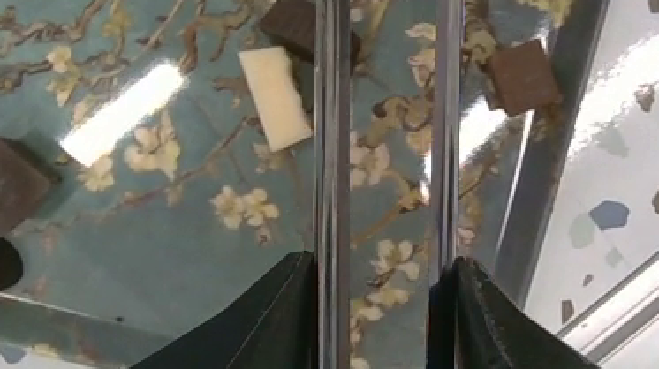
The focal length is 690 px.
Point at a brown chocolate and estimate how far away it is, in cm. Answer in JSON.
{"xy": [522, 75], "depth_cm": 24.4}
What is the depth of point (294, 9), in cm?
23.4
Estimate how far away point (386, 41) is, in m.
0.26
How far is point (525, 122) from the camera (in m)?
0.26
